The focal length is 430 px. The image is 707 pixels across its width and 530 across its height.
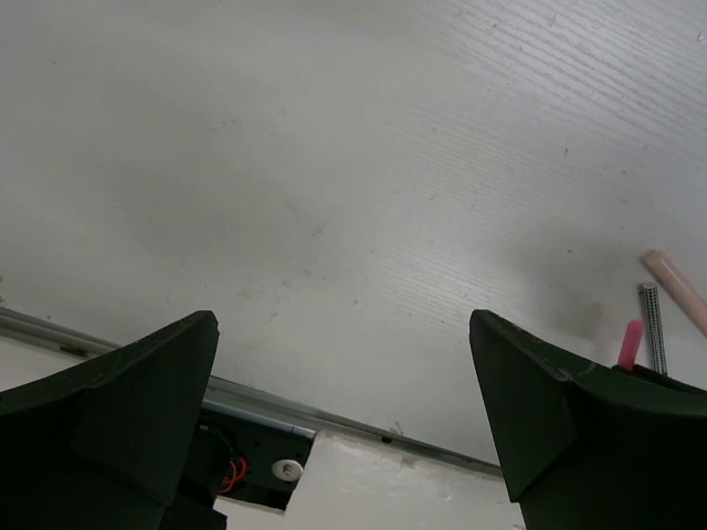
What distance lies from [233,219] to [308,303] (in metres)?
0.086

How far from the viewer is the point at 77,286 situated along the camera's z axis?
34.3 cm

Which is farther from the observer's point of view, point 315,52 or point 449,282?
point 449,282

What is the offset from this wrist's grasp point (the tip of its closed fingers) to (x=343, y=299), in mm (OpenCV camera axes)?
(-5, 6, 191)

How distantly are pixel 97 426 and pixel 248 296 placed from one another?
0.261 metres

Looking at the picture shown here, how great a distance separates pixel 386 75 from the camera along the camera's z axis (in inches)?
10.64

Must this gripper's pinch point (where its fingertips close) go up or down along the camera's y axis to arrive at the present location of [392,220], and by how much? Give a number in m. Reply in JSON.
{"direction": "up", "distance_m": 0.053}

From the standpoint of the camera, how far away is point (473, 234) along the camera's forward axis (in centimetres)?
31.3

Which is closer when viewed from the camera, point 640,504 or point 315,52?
point 640,504

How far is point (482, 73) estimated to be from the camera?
0.879 feet

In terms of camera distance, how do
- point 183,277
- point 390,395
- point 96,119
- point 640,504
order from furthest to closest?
point 390,395
point 183,277
point 96,119
point 640,504

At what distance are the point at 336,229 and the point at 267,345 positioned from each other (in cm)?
11.9

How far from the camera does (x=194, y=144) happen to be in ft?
0.958

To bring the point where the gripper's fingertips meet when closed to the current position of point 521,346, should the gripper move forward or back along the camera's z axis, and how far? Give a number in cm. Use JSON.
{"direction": "back", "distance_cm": 4.4}

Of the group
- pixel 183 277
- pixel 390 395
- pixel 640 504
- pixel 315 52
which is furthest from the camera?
pixel 390 395

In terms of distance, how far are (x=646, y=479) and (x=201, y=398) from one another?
0.120 metres

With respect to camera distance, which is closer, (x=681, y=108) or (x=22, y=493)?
(x=22, y=493)

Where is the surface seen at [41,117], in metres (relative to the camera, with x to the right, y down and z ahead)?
(-0.212, -0.103, 0.288)

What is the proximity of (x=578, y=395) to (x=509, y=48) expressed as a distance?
24.8 cm

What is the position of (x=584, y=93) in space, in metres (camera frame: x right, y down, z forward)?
(0.144, -0.113, 0.270)

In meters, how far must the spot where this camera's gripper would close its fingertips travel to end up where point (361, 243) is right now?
0.174

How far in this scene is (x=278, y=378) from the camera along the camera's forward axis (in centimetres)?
37.6

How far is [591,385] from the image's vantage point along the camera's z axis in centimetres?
8.0

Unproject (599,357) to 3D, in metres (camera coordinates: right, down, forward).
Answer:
(0.201, 0.071, 0.355)

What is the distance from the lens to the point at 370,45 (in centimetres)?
26.3

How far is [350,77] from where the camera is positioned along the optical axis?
0.271 meters
